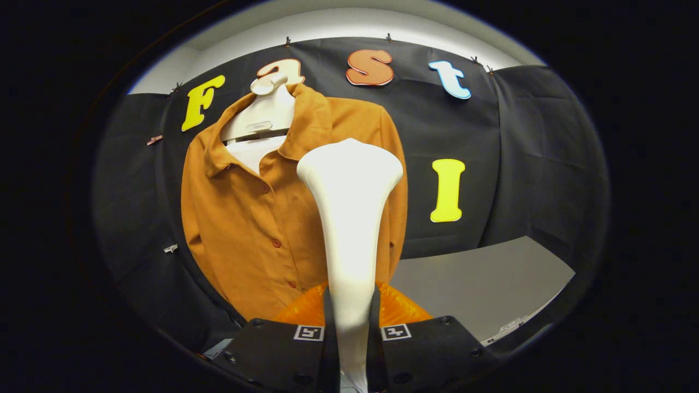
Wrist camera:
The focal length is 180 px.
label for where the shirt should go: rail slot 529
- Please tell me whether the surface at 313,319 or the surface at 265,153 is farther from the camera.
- The surface at 265,153.
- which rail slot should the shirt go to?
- the shirt should go to rail slot 529.
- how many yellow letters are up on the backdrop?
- two yellow letters
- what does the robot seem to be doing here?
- it seems to be tending to a hanging shirt with a white flared tool, maybe steaming it.
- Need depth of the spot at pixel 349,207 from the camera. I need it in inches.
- 4.6 inches.
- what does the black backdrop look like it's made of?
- fabric
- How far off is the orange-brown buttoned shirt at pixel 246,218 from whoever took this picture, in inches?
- 9.9 inches.
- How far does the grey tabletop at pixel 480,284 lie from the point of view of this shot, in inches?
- 10.5 inches.
